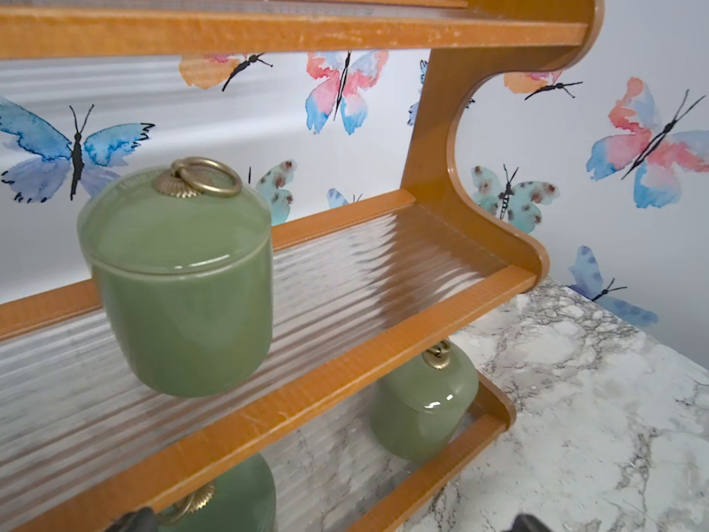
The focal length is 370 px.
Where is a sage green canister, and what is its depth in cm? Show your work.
Pixel: (175, 230)
Edge pixels: (105, 310), (271, 247)
Apparent size = √((271 − 105)² + (310 − 247)²) = 178 px
Real size ≈ 6.9 cm
Distance = focal length × real size ÷ apparent size = 370 × 6.9 ÷ 178 = 14.3 cm
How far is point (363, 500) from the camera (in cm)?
30.7
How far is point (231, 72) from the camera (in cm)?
40.9
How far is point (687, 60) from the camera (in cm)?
43.2
